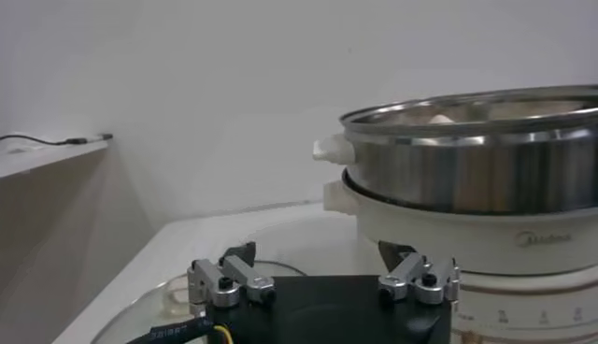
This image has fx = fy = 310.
Give the depth of the spot at pixel (175, 147) relative to the camera. Use millimeters. Answer in a sentence. Answer: The distance between the lens and the spot at pixel (175, 147) is 670 millimeters.
Find the distance between the spot at pixel (488, 285) and the steamer at (486, 159). Use millimeters. Answer in a sentence. Answer: A straight line from the spot at pixel (488, 285) to the steamer at (486, 159) would be 107 millimeters long.
Which one is closer to the lens, the spot at pixel (137, 264) or the steamer at (486, 159), in this image? Answer in a sentence. Answer: Out of the spot at pixel (137, 264) and the steamer at (486, 159), closest to the camera is the steamer at (486, 159).
